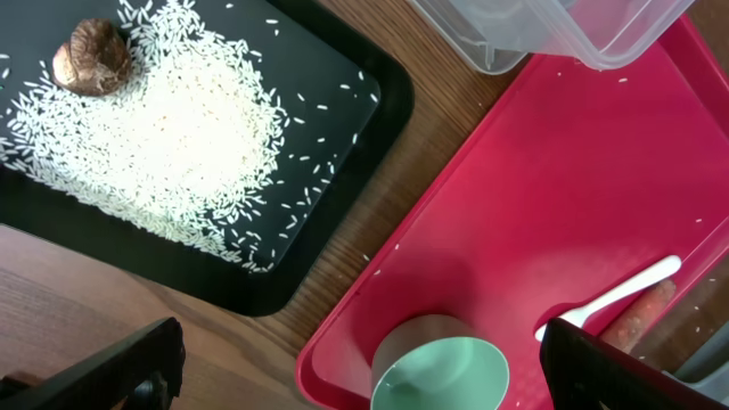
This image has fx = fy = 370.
How far forward is the black tray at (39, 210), measured from the fingertips along where the gripper points? Round it. Tell me briefly.

Around 5 inches forward.

What's the lateral misalignment of the black tray relative to the jaws? Round it. Answer in a sentence.

That's 8 inches to the left.

What is the remaining forward travel for the fingers to reach the white plastic spoon? Round it. Tell me briefly.

About 9 inches.

How should I move, left or right, to get my gripper in line with the white plastic spoon? Tell me briefly.

My answer: right.

